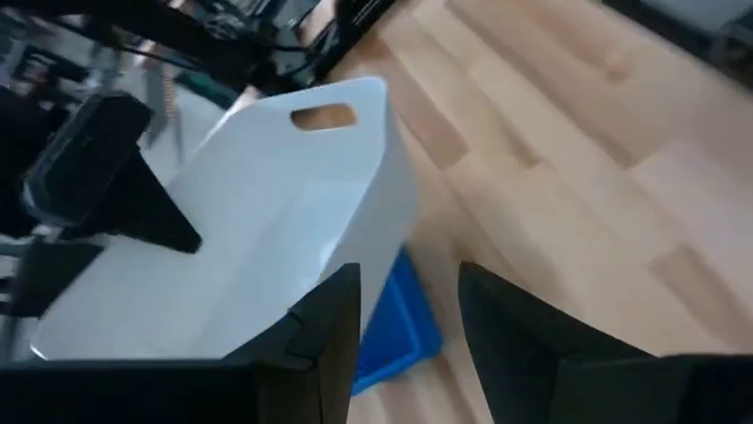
<question>what's the forward distance to the blue basket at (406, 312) from the fingertips along the approach axis</question>
<answer>Roughly 19.4cm.</answer>
